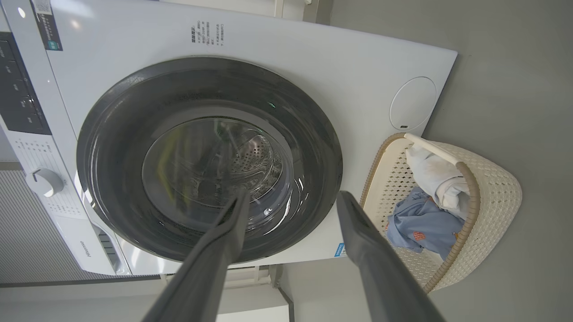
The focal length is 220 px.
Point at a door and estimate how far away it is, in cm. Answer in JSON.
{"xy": [111, 134], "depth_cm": 33.5}
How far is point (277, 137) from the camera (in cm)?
40.1
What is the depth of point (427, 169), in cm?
37.2
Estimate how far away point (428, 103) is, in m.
0.445
